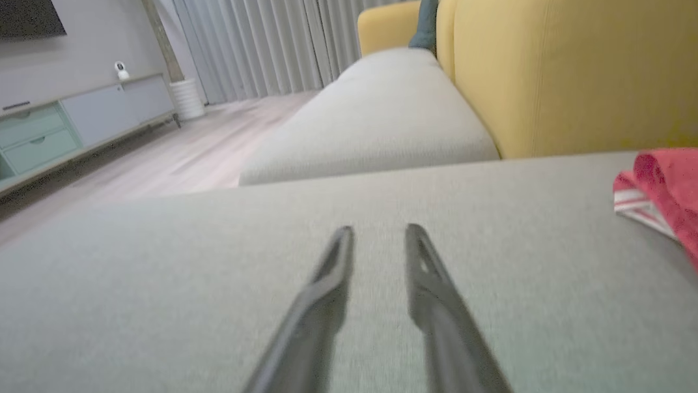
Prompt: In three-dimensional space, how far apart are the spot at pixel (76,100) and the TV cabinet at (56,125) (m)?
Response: Approximately 0.22 meters

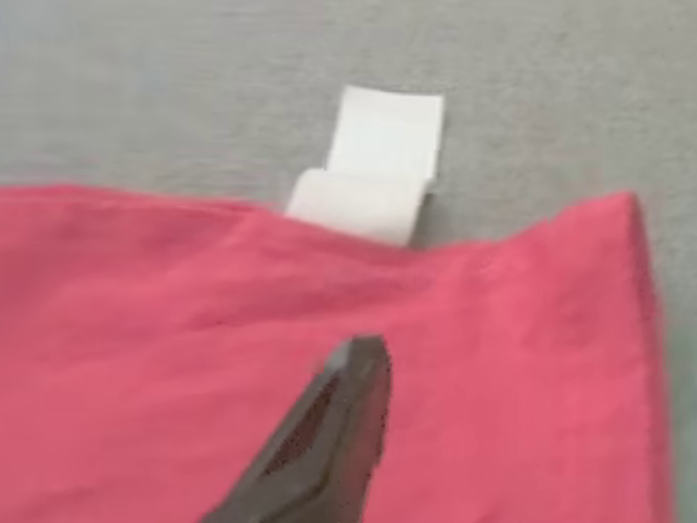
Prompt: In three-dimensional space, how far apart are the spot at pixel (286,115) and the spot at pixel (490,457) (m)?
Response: Approximately 0.11 meters

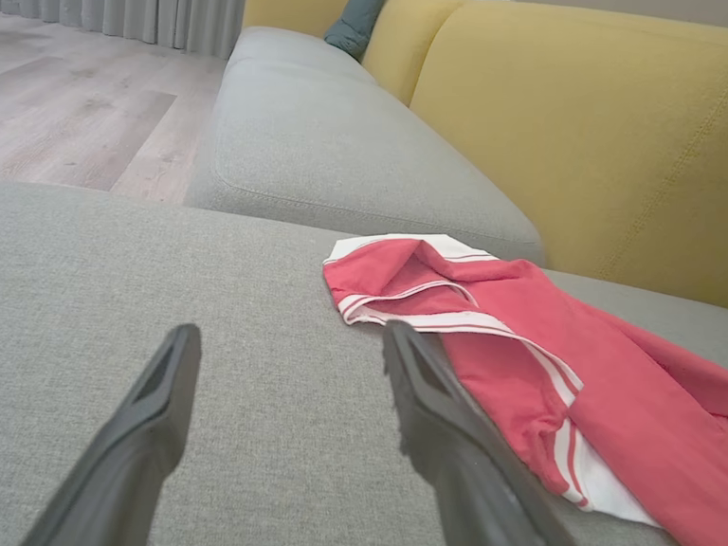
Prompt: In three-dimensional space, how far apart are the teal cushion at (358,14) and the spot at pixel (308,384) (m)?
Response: Approximately 2.42 meters

